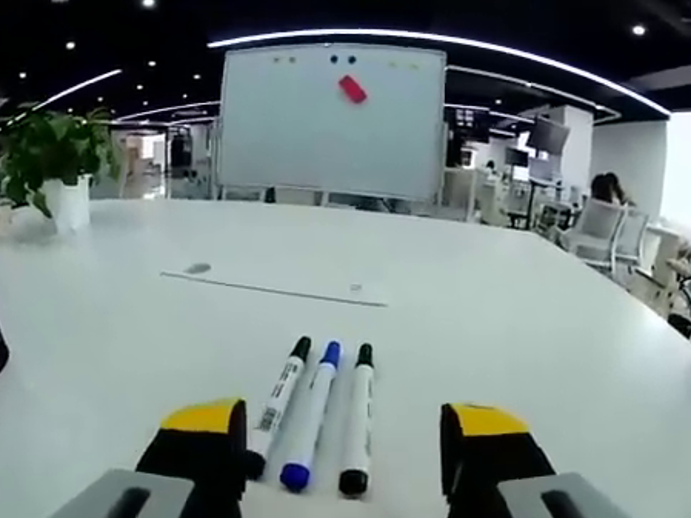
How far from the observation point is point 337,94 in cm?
112.1

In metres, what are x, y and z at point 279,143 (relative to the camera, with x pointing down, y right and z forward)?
(-0.458, -0.258, 1.214)

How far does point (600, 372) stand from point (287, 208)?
867mm

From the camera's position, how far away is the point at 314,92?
3.714 feet

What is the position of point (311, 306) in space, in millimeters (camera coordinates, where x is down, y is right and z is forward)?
(50, -35, 340)

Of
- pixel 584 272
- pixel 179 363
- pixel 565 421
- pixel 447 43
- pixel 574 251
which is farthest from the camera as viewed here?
pixel 447 43

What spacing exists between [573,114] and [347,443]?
21.890ft

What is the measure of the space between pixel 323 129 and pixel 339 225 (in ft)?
1.959

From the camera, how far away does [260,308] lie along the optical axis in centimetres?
32.6

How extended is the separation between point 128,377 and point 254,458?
5.11 inches

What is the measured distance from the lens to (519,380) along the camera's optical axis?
0.226 m

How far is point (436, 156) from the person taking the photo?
44.64 inches

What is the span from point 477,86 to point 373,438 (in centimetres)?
597.3

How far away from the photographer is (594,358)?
0.247 metres

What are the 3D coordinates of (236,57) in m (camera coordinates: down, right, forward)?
(-0.855, -0.451, 1.125)

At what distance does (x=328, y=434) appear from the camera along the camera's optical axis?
17.2 cm

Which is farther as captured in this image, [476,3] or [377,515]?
[476,3]

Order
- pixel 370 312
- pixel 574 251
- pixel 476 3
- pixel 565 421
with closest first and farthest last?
1. pixel 565 421
2. pixel 370 312
3. pixel 574 251
4. pixel 476 3

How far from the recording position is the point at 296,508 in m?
0.121

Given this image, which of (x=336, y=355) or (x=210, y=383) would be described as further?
(x=336, y=355)

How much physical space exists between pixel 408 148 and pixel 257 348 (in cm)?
105.7

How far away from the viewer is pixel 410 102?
42.81 inches

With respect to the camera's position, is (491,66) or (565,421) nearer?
(565,421)
